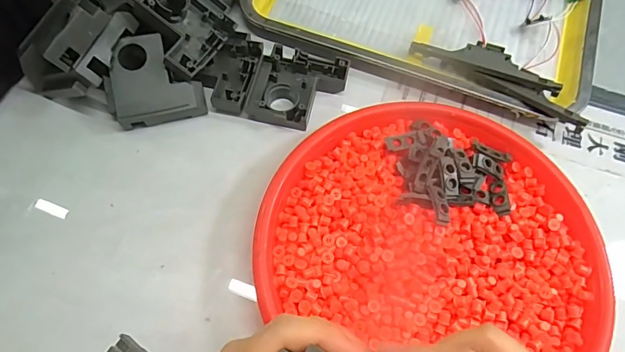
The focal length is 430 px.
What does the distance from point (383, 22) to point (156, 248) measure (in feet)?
1.03

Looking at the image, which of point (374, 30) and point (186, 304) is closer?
point (186, 304)

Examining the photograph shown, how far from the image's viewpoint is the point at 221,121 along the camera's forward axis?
391 millimetres

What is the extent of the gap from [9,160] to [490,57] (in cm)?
44.3

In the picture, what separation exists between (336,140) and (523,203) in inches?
6.29

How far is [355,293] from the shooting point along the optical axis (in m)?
0.31

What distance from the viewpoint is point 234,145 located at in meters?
0.38

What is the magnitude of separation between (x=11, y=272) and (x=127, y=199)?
98 millimetres

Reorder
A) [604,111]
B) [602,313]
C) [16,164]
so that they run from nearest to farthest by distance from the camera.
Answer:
[602,313]
[16,164]
[604,111]

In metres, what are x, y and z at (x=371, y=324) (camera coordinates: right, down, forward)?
(0.042, 0.104, 0.298)

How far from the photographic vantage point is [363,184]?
337mm

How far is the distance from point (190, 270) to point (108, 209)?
88 millimetres

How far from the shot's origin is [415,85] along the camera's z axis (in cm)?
42.0

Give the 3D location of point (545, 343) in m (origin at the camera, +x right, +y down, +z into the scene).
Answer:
(0.161, 0.116, 0.294)

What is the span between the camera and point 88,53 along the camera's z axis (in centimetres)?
34.7

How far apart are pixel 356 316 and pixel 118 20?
1.023ft

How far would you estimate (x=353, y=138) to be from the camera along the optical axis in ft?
1.19

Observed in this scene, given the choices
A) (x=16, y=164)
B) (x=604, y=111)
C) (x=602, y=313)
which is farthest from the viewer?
(x=604, y=111)

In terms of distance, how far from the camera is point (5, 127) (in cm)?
37.9

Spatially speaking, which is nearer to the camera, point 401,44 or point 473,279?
point 473,279

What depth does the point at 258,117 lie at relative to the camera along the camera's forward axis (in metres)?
0.38

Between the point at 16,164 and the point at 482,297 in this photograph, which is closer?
the point at 482,297

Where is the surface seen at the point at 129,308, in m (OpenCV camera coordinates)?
(-0.137, 0.099, 0.317)
